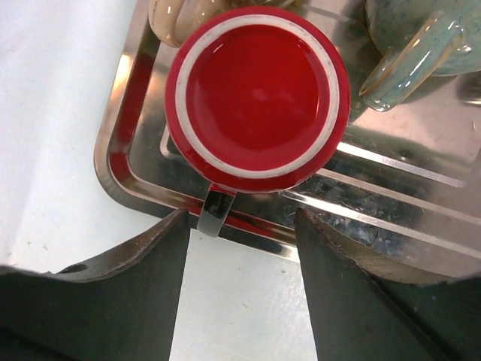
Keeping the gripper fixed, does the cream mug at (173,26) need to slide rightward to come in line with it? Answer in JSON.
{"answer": true}

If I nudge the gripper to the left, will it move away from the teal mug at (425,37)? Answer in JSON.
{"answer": true}

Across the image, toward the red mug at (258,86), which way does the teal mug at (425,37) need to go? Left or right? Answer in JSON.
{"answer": "left"}

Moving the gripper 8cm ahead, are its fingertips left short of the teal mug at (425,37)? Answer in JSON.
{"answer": false}

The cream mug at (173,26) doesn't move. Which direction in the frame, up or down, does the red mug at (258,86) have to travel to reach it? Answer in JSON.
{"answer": "up"}

